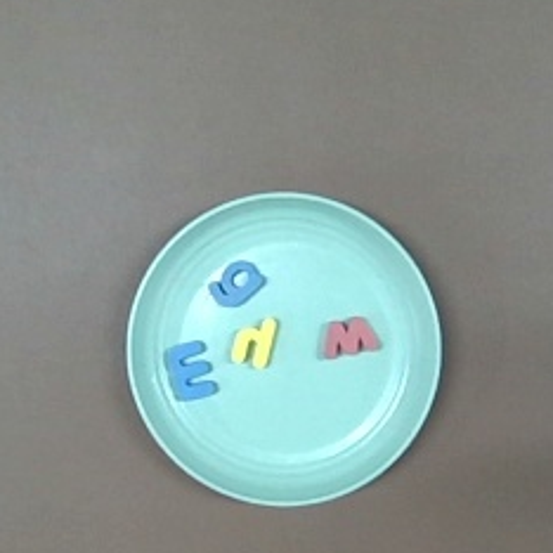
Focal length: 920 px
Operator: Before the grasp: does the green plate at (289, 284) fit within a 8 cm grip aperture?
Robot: no
